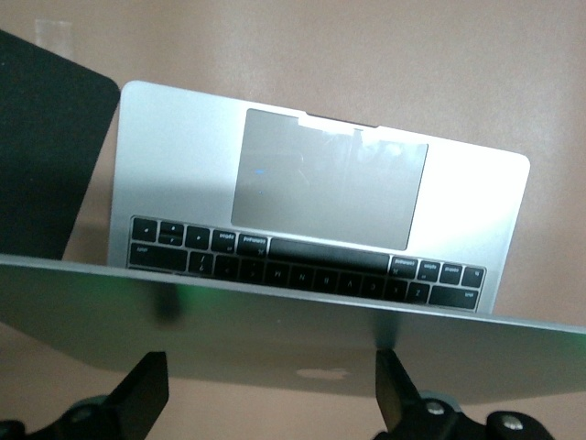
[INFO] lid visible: YES
